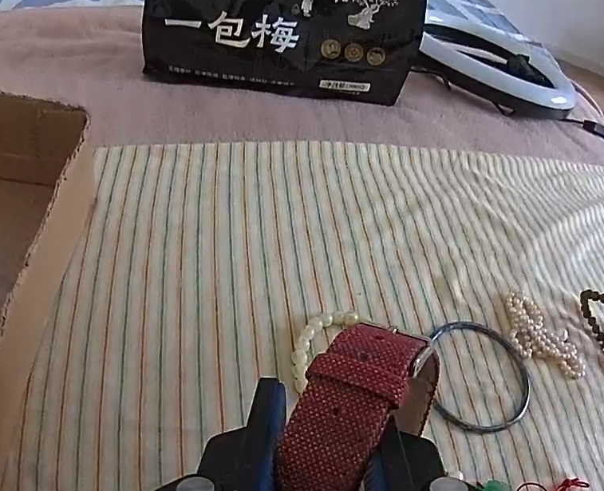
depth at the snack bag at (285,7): 37.8 cm
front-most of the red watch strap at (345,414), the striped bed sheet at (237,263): The red watch strap
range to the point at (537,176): 41.8 cm
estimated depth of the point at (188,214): 29.6 cm
